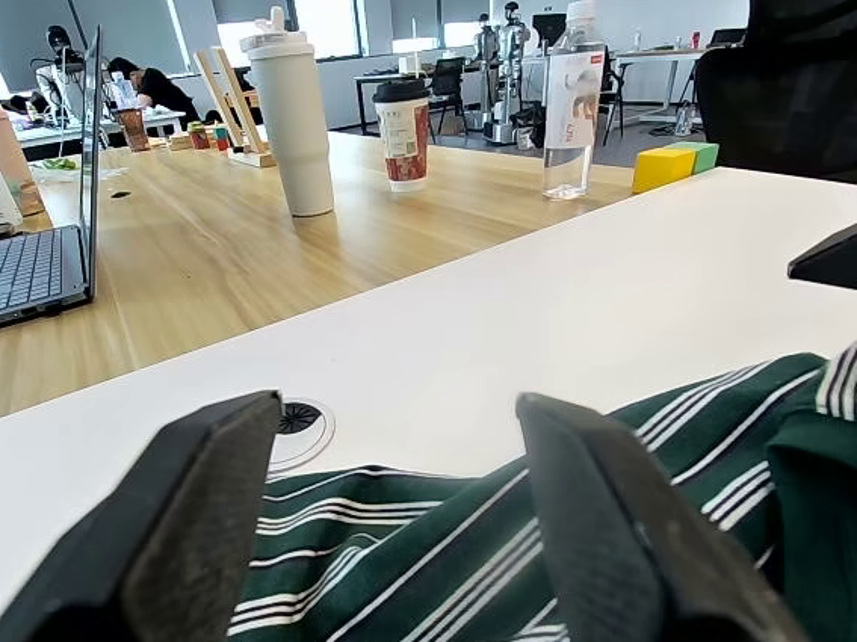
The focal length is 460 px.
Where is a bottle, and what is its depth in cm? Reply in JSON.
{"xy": [576, 62], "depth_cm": 50.0}
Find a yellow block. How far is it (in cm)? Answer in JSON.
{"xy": [661, 166], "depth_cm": 52.3}
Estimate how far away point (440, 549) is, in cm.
15.9
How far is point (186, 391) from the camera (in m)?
0.288
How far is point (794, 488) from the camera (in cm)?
13.4
